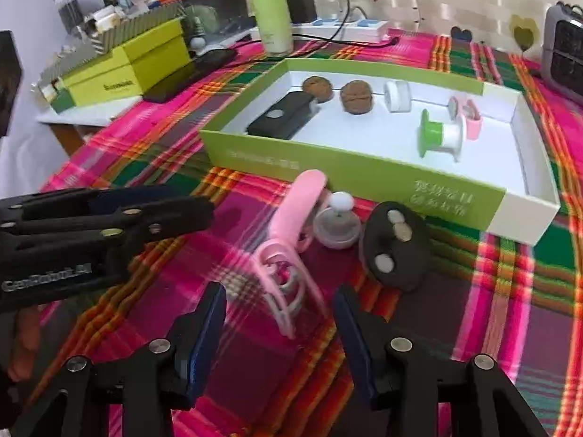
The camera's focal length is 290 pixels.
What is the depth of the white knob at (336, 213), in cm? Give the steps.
Real size ≈ 2.9 cm
Endpoints: (336, 192), (336, 249)
Size in pixels = 249 - 192 = 57 px
Depth = focal length · real size / size in pixels = 290 · 2.9 / 57 = 14.8 cm
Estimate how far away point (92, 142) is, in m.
0.335
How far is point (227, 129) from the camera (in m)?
0.224
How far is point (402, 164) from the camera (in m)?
0.137
